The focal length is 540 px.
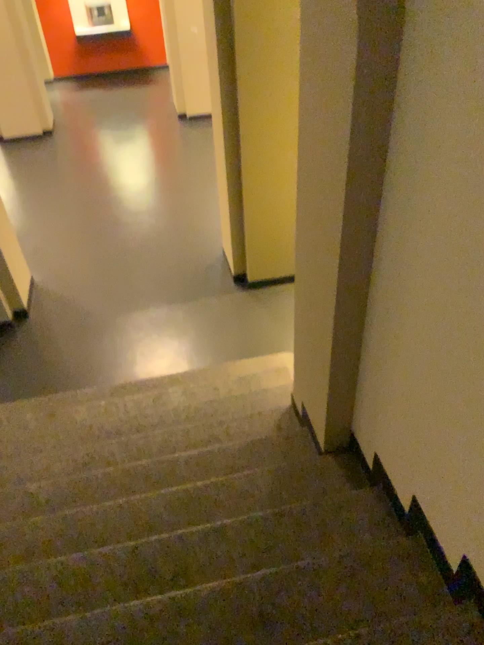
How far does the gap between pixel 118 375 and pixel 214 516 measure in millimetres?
2169

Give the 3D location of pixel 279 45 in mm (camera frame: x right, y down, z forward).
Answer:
(271, -1879, 3738)

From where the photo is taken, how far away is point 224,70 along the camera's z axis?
395 centimetres

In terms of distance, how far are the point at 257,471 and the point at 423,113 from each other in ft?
5.87

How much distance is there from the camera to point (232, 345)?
14.9 ft

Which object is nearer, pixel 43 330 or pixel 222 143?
pixel 222 143

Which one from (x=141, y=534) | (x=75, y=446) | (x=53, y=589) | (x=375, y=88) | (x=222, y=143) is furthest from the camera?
(x=222, y=143)

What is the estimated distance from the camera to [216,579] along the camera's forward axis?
1.91 metres

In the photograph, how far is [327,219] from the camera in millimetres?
1945

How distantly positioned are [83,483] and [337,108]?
212 centimetres

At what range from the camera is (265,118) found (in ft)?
13.4

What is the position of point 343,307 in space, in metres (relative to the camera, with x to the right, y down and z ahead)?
(0.40, -0.03, 2.09)

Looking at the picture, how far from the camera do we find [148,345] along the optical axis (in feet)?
15.0

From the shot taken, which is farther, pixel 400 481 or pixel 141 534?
pixel 141 534

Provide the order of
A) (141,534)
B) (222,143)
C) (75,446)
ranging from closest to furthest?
(141,534), (75,446), (222,143)

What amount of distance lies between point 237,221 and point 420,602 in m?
3.42

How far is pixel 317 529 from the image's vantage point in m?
2.12

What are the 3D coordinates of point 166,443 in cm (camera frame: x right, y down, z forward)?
(-42, 72, 303)

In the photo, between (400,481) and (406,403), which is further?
(400,481)

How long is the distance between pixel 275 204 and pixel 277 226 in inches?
9.3

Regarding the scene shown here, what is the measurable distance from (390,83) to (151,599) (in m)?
1.84

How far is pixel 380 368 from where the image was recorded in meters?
2.05

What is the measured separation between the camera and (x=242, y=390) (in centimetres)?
363
